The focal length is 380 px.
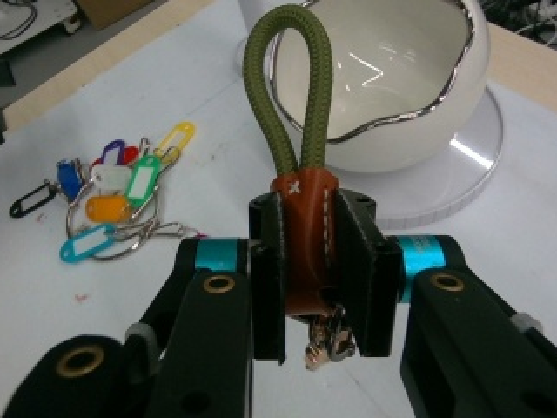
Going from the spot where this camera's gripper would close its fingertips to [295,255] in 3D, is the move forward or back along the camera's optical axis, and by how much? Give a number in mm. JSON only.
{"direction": "back", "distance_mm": 19}

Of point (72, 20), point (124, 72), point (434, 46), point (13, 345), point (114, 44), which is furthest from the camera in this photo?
point (72, 20)

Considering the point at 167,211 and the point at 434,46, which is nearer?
the point at 434,46

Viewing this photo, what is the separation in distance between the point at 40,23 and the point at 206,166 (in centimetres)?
172.3

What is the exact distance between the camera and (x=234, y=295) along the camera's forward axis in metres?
0.064

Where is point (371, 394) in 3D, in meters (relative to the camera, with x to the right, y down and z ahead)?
(0.054, 0.107, 0.218)

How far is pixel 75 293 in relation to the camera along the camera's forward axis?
284mm

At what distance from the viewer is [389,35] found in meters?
0.268

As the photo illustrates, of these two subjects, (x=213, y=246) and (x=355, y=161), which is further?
(x=355, y=161)

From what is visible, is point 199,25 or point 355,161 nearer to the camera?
point 355,161

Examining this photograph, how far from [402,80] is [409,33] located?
0.103 feet

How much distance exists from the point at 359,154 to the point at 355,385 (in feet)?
0.443

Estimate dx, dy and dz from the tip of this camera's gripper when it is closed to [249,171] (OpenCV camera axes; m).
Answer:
(-0.030, -0.039, 0.198)

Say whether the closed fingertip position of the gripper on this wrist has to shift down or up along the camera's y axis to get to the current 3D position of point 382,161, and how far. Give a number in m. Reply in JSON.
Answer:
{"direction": "up", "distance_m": 0.037}

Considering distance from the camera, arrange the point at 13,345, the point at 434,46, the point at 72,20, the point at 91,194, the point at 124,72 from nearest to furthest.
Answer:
the point at 434,46
the point at 13,345
the point at 91,194
the point at 124,72
the point at 72,20

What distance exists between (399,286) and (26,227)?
0.349 metres

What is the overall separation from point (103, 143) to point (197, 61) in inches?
5.04

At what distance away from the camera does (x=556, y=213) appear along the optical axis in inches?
9.78

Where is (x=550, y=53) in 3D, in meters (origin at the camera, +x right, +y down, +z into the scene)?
(0.238, -0.136, 0.334)

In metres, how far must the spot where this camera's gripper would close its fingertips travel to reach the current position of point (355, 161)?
0.127

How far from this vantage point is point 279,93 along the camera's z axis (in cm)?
25.5

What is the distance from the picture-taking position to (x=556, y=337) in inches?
8.46

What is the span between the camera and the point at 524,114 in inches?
11.37

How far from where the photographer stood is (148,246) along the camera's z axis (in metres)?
0.293

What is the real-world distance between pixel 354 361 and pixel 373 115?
176 millimetres

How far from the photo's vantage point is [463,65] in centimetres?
19.3

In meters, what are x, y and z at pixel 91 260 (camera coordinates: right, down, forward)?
(-0.149, 0.041, 0.296)
